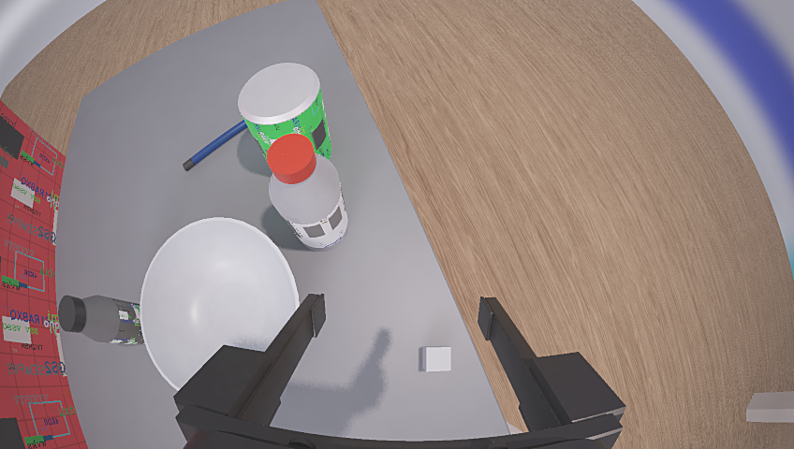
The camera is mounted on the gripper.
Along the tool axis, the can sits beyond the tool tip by 4.4 inches.
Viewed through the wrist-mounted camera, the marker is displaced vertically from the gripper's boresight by 3.9 inches up.
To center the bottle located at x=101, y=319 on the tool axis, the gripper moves 9.9 inches to the left and 1.9 inches down.
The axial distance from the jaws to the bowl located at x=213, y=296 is 5.0 inches.
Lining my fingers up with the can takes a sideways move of 3.7 inches to the left.
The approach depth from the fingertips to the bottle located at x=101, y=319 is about 0.8 inches.
